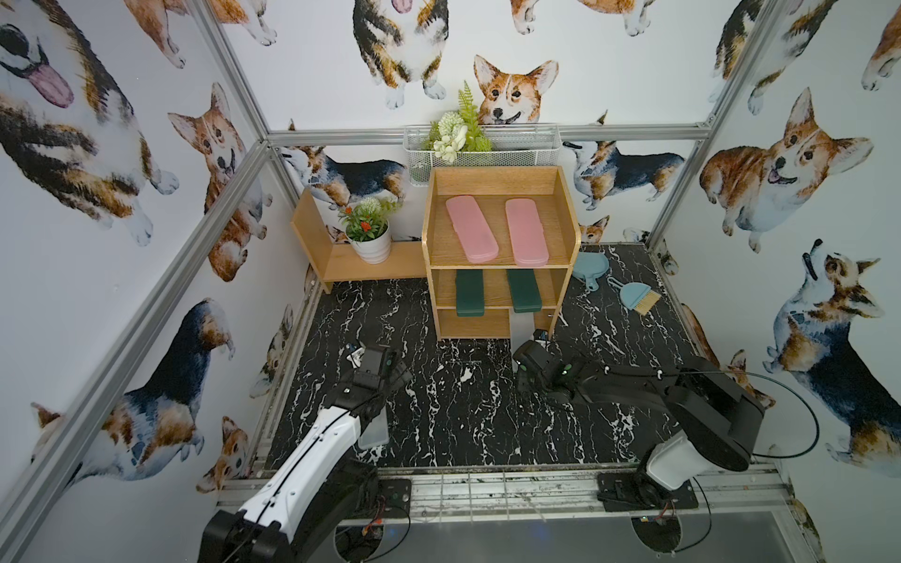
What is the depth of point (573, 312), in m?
1.074
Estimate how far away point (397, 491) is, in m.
0.759
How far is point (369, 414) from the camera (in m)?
0.588
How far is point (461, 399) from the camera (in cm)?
89.7
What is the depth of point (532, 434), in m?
0.843
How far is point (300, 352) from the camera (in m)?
0.998
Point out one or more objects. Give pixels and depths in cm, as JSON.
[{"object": "wooden three-tier shelf", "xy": [557, 217], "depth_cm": 86.2}, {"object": "low wooden corner shelf", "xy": [334, 262], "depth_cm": 111.7}, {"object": "red flower plant white pot", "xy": [368, 228], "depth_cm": 99.4}]
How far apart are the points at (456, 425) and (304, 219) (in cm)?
64.9
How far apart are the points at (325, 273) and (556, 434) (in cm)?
79.9
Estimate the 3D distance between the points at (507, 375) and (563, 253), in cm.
36.7
